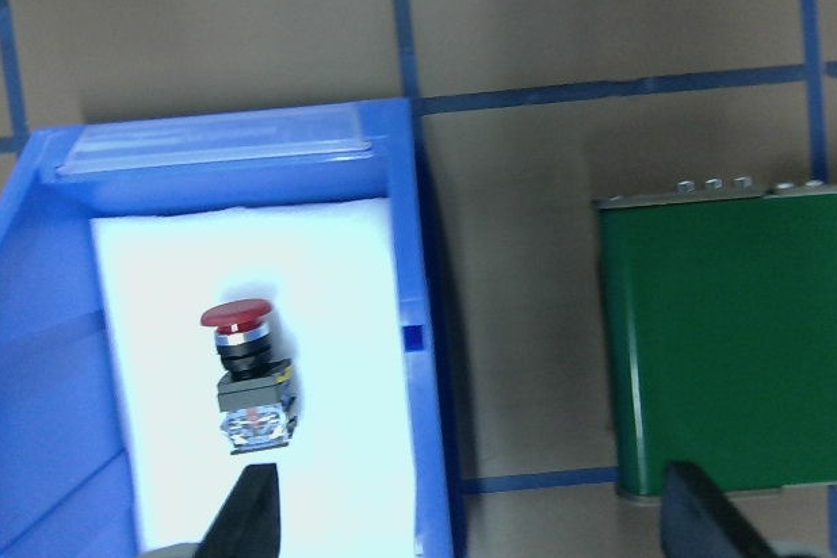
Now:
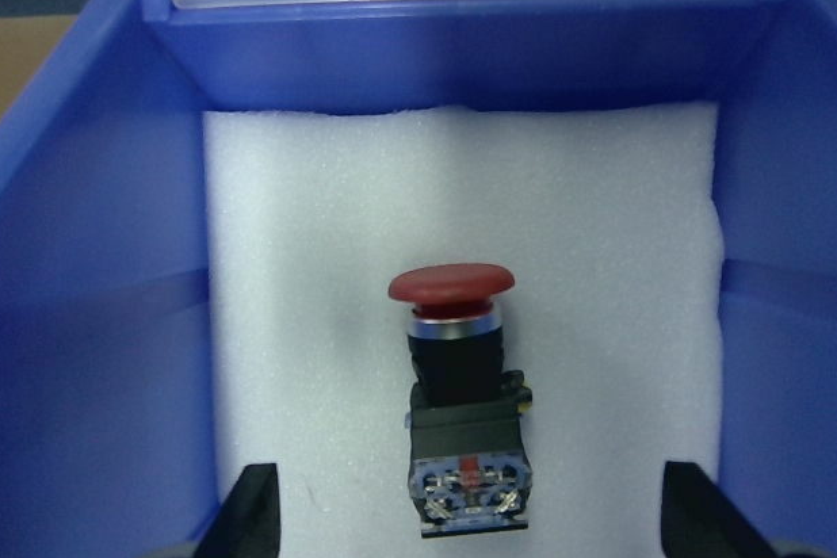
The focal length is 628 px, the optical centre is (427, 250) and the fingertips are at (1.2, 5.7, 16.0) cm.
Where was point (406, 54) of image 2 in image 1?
[202, 186]
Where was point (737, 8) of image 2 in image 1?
[364, 158]
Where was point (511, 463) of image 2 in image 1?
[275, 411]
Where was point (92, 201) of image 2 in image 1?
[25, 286]
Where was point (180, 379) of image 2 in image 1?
[90, 375]
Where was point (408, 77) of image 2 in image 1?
[207, 194]
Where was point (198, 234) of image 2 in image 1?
[94, 291]
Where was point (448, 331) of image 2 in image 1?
[234, 340]
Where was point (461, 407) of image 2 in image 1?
[245, 382]
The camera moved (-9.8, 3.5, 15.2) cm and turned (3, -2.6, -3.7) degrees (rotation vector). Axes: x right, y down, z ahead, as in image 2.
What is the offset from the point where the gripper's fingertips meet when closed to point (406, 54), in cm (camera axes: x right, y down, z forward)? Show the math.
In image 1: (202, 186)
Lens distortion: small
Without the rotation = (202, 186) rotated by (-3, 2.6, 3.7) degrees = (238, 207)
Parallax in x = 238 − 406 = -168 px
Pixels from centre = 238 − 427 = -189 px
Depth = (focal length × move right − pixels from centre × move ahead) / parallax = (628 × (-9.8) − (-189) × 15.2) / (-168) = (-6154.4 − (-2872.8)) / (-168) = -3281.6 / (-168) = 19.5 cm
Right of the camera = (x − centre x) × depth / focal length = (406 − 427) × 19.5 / 628 = -0.7 cm
Down from the camera = (y − centre y) × depth / focal length = (54 − 250) × 19.5 / 628 = -6.1 cm
From the fingertips = (right, down, depth) − fingertips = (-0.7, -6.1, 19.5) − (1.2, 5.7, 16.0) = (-1.9, -11.8, 3.5) cm
Would closing now pinch that exact spot? no
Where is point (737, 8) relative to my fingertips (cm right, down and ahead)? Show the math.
In image 1: (364, 158)
Lens distortion: small
Without the rotation = (364, 158) rotated by (-3, 2.6, 3.7) degrees = (398, 189)
Parallax in x = 398 − 737 = -339 px
Pixels from centre = 398 − 427 = -29 px
Depth = (focal length × move right − pixels from centre × move ahead) / parallax = (628 × (-9.8) − (-29) × 15.2) / (-339) = (-6154.4 − (-440.8)) / (-339) = -5713.6 / (-339) = 16.9 cm
Right of the camera = (x − centre x) × depth / focal length = (737 − 427) × 16.9 / 628 = 8.3 cm
Down from the camera = (y − centre y) × depth / focal length = (8 − 250) × 16.9 / 628 = -6.5 cm
From the fingertips = (right, down, depth) − fingertips = (8.3, -6.5, 16.9) − (1.2, 5.7, 16.0) = (7.1, -12.2, 0.9) cm
Would closing now pinch that exact spot? no
